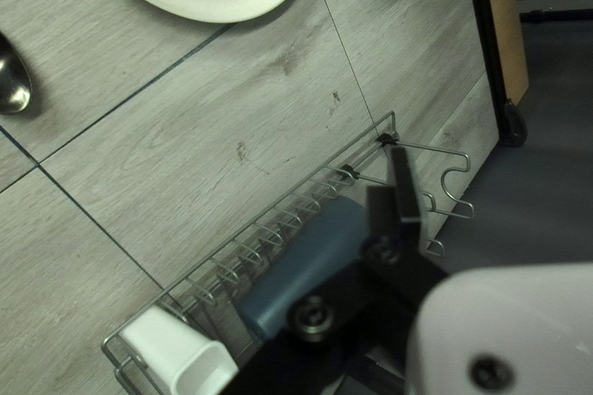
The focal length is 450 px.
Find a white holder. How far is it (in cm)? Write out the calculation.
Position in the image: (190, 362)
Edges: (149, 375), (204, 336)
Size in pixels = sqrt((204 - 149)^2 + (375 - 336)^2) = 67 px
Real size: about 4.6 cm
Depth = focal length * real size / size in pixels = 450 * 4.6 / 67 = 30.9 cm
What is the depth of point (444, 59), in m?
0.680
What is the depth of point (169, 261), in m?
0.396
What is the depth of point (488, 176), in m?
0.842
